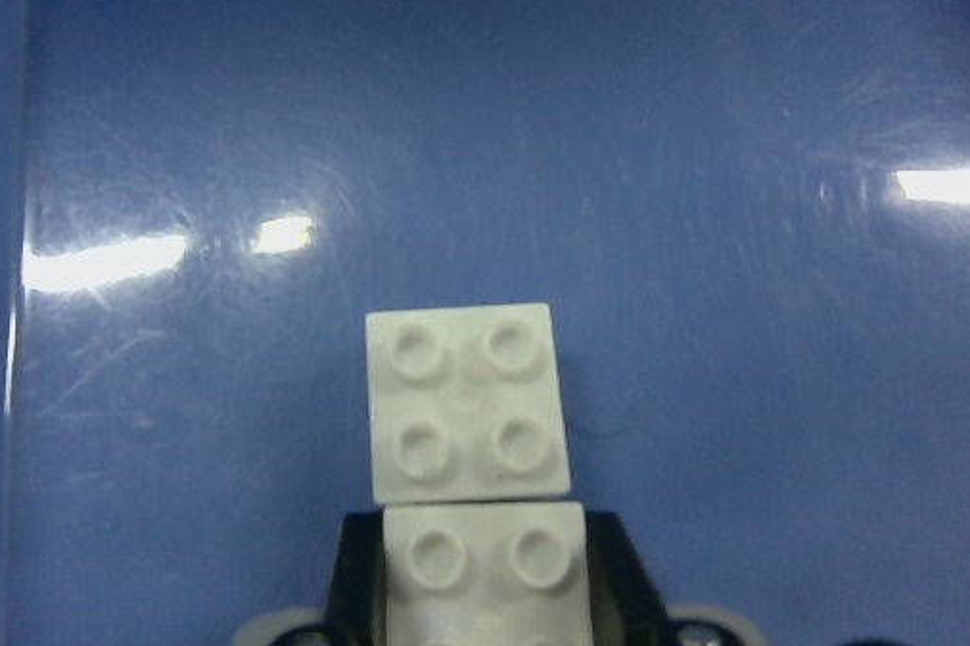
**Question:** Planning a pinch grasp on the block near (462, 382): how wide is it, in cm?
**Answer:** ~3.1cm.

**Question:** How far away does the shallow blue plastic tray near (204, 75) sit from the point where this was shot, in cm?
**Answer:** ~19.2cm.

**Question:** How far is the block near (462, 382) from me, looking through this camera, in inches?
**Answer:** ~5.8in.

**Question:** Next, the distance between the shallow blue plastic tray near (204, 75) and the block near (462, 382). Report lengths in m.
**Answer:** ~0.091m.

